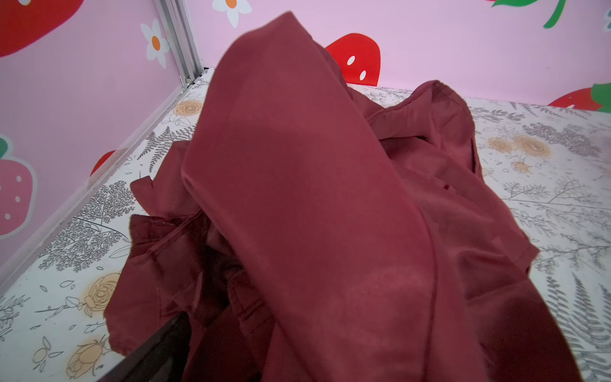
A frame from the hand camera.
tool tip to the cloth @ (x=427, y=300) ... 5.4 cm
